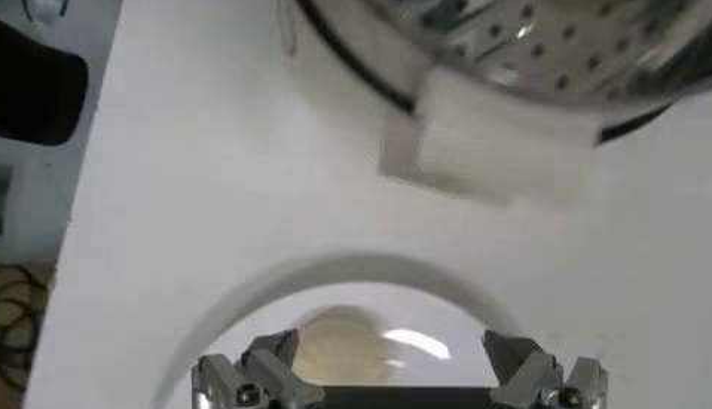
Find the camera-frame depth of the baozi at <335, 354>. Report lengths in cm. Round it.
~36 centimeters
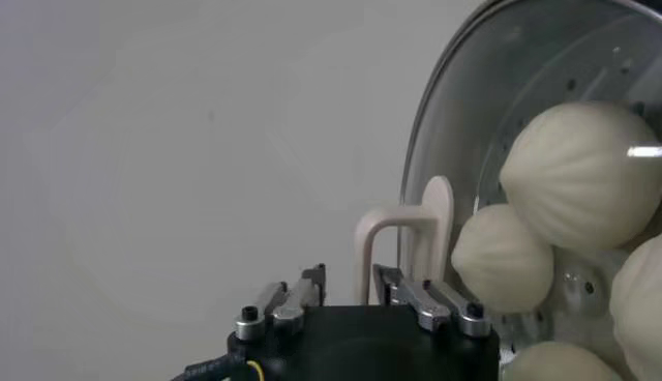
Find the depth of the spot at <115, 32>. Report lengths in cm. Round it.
~46 centimeters
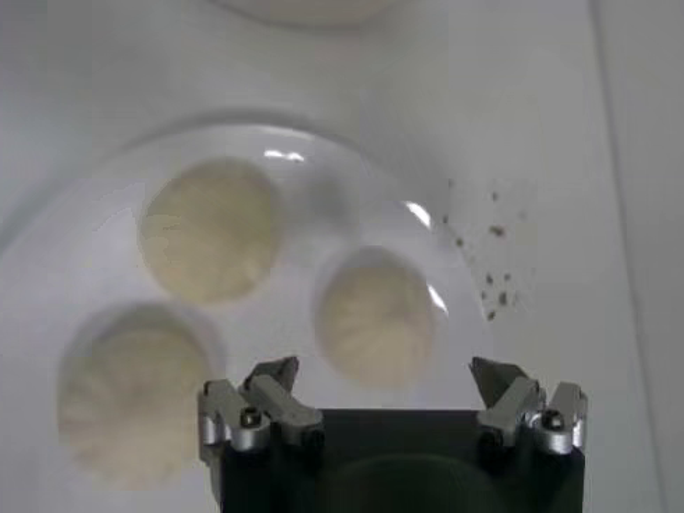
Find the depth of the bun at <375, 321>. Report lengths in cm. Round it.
~32 centimeters
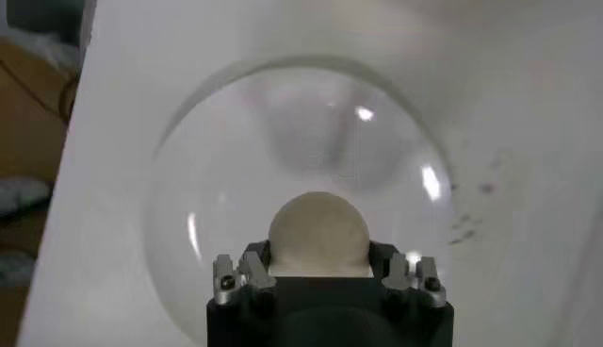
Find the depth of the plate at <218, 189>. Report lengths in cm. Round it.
~34 centimeters
